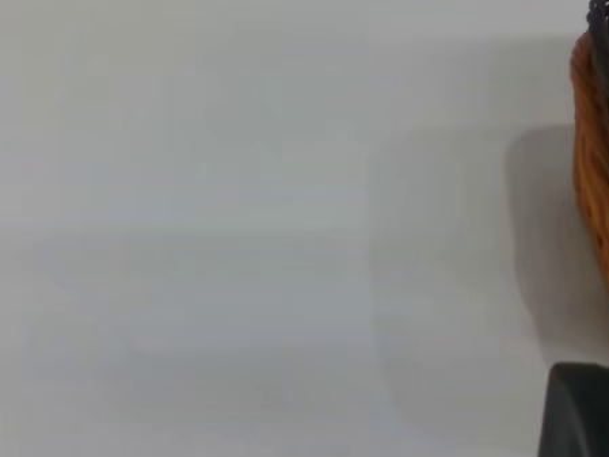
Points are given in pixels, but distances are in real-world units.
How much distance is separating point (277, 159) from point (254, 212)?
0.041 m

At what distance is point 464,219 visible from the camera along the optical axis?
1.648 ft

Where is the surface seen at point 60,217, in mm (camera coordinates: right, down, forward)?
(-147, -7, 499)

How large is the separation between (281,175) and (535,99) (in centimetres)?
17.0

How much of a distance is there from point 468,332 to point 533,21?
0.751 ft

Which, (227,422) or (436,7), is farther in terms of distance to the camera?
(436,7)

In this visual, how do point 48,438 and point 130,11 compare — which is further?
point 130,11

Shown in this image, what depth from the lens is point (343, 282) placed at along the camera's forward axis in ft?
1.577

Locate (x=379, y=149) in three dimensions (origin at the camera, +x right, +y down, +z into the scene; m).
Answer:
(0.047, -0.050, 0.524)

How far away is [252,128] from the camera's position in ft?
1.746

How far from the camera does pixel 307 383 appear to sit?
449 millimetres

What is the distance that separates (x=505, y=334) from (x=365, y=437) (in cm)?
10.0

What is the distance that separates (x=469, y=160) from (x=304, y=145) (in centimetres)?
10.4

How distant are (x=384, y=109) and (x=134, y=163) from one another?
0.163 meters

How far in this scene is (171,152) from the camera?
1.717 feet

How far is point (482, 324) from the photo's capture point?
1.540 feet

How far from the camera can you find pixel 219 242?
492 mm

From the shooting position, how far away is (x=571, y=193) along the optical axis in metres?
0.507

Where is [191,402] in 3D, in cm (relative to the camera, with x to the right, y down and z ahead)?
(-6.0, 9.3, 44.1)

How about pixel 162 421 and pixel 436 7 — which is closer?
pixel 162 421

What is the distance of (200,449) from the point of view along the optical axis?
16.82 inches
